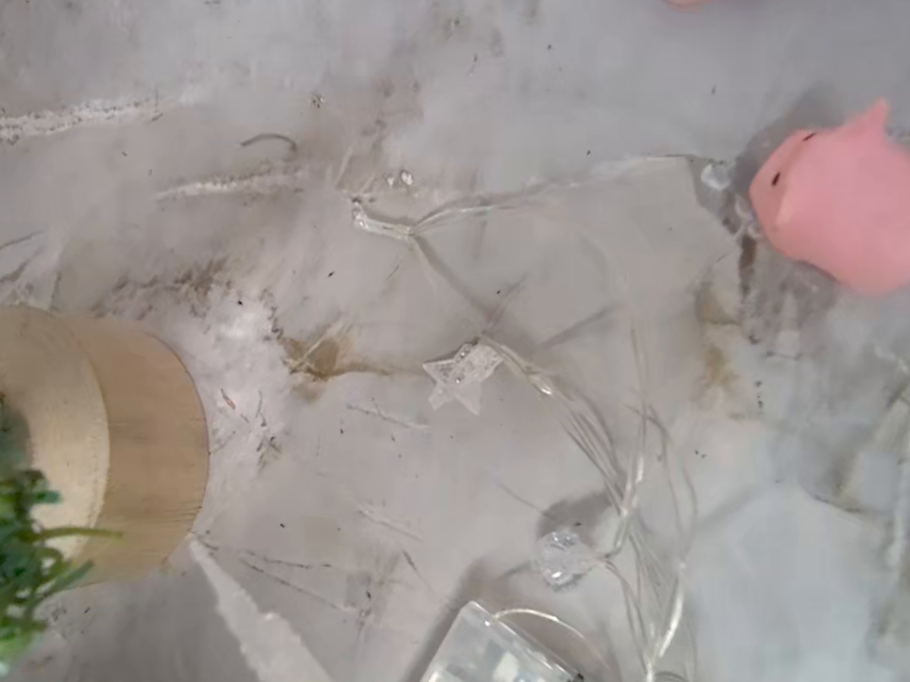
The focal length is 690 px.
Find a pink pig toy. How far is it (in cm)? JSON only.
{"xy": [859, 211], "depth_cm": 15.9}
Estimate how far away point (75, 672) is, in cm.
28.3
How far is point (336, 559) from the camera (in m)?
0.238
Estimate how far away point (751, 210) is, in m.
0.191
